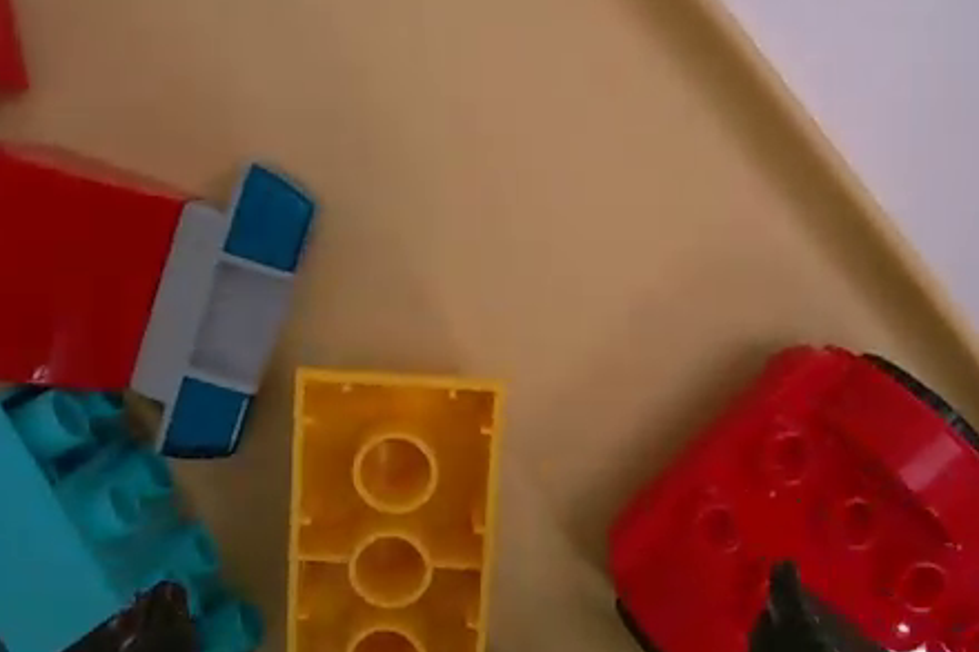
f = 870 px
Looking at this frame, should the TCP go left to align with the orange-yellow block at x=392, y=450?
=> yes
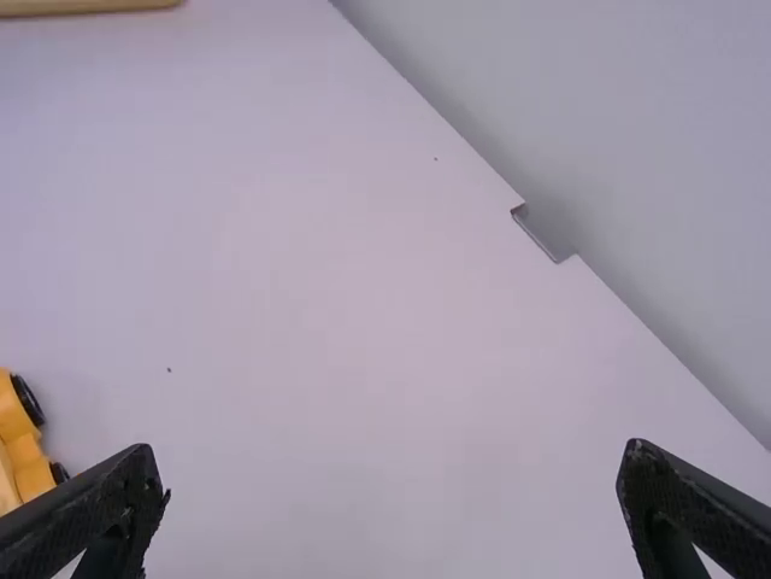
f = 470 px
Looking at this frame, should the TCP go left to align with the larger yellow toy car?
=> yes
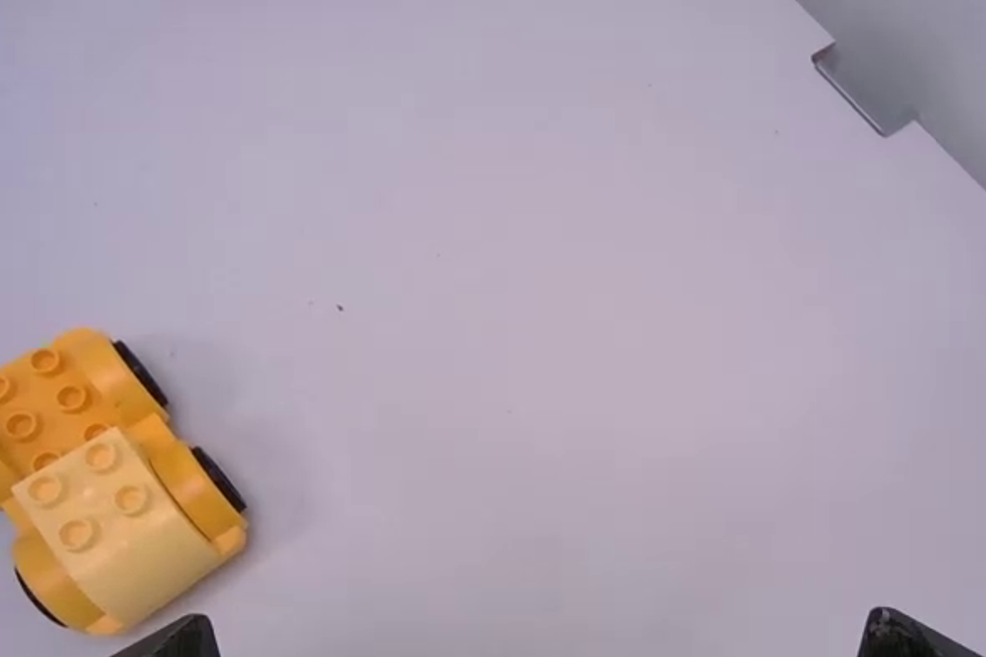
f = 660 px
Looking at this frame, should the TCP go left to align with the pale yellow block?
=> yes
